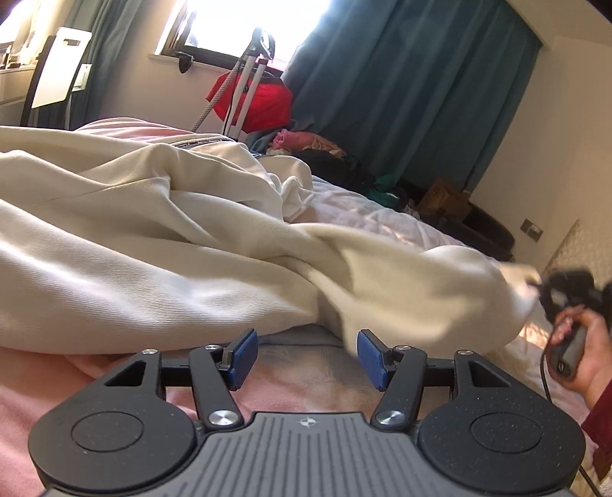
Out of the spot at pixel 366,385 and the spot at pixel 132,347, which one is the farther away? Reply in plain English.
Looking at the spot at pixel 366,385 and the spot at pixel 132,347, the one further back is the spot at pixel 366,385.
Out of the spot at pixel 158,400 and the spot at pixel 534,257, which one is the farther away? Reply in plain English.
Looking at the spot at pixel 158,400 and the spot at pixel 534,257, the one further back is the spot at pixel 534,257.
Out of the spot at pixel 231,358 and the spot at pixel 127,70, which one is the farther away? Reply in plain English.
Looking at the spot at pixel 231,358 and the spot at pixel 127,70, the one further back is the spot at pixel 127,70.
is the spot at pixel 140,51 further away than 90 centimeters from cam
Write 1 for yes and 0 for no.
1
